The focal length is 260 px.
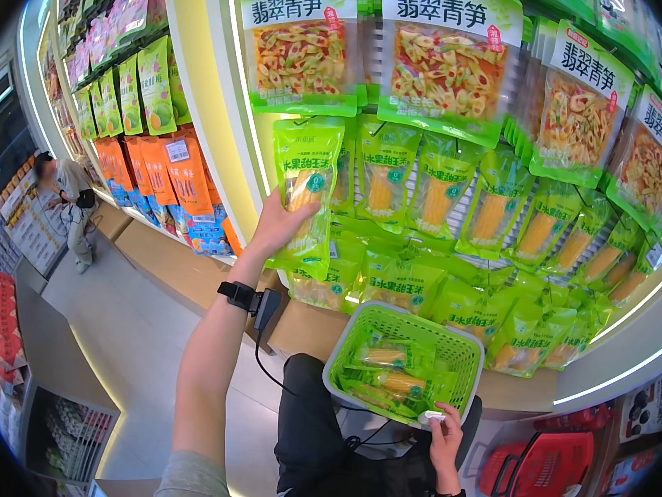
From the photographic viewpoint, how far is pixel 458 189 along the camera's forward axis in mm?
442

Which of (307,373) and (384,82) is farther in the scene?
(307,373)

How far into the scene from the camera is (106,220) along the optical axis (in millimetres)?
1240

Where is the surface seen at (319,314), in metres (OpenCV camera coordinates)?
(-0.042, 0.239, 0.905)

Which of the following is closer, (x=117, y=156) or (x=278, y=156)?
(x=278, y=156)

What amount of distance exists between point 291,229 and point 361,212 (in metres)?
0.263

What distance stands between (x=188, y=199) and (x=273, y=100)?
42.7 cm

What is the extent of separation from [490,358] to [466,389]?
0.148m

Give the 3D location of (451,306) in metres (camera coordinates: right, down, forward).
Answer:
(0.308, 0.151, 0.592)

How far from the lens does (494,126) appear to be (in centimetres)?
27.8

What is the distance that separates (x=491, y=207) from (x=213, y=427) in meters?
0.607

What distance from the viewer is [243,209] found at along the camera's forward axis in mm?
624

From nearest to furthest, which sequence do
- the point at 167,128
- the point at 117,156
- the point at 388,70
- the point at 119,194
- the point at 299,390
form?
the point at 388,70 → the point at 167,128 → the point at 299,390 → the point at 117,156 → the point at 119,194

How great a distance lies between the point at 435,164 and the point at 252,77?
0.365 metres

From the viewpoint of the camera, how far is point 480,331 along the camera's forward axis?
60.7 centimetres

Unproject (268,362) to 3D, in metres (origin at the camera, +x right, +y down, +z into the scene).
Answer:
(-0.295, 0.539, 1.089)

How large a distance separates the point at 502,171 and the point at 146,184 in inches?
41.57

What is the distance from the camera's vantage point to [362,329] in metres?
0.748

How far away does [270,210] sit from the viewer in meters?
0.406

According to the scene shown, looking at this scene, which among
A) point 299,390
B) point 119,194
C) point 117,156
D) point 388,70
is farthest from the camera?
point 119,194

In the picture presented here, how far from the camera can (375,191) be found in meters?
0.529

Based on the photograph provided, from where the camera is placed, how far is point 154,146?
57.8 centimetres

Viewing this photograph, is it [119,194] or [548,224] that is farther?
[119,194]
